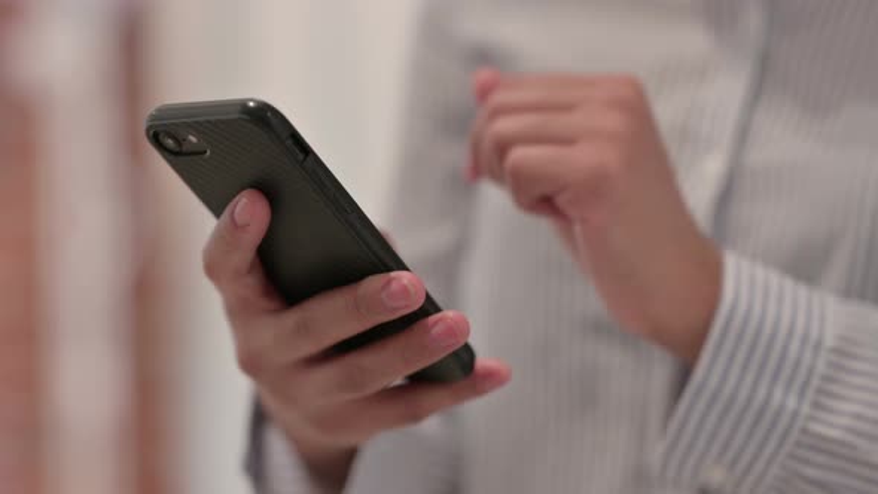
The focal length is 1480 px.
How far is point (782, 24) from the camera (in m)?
0.666
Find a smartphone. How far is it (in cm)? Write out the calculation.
Position in the image: (298, 207)
Endpoints: (161, 106), (465, 377)
Size in the image = √((465 − 161)² + (377 − 106)²) = 407 px
Physical size ≈ 13.8 cm
Distance = focal length × physical size / size in the image = 1480 × 13.8 / 407 = 50.2 cm
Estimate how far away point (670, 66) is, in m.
0.692
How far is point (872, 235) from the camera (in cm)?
62.4
